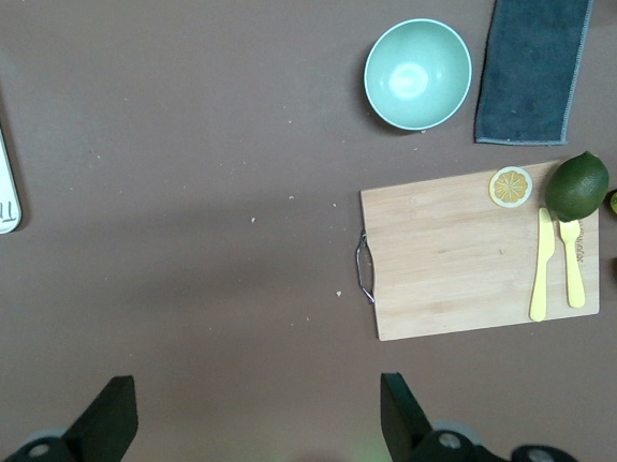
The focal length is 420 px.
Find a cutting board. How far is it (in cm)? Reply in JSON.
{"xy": [454, 254], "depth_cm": 60.7}
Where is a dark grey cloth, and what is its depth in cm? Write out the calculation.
Pixel: (540, 19)
Edge pixels: (487, 46), (578, 65)
Size in pixels = √((578 - 487)² + (65 - 46)²) = 93 px
True size ≈ 12.6 cm
Depth = focal length · true size / size in pixels = 420 · 12.6 / 93 = 56.9 cm
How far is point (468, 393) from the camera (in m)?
0.665
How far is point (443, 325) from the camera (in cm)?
63.2
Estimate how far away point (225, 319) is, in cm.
66.0
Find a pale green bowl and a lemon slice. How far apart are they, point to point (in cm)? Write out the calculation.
Pale green bowl: pixel (419, 68), depth ≈ 55.7 cm
Lemon slice: pixel (512, 182), depth ≈ 57.8 cm
Gap in the image plane ≈ 20.5 cm
Depth gap = 57.8 - 55.7 = 2.1 cm
Straight-line distance = √(gap in the image plane² + depth gap²) = √(20.5² + 2.1²) = 20.6 cm
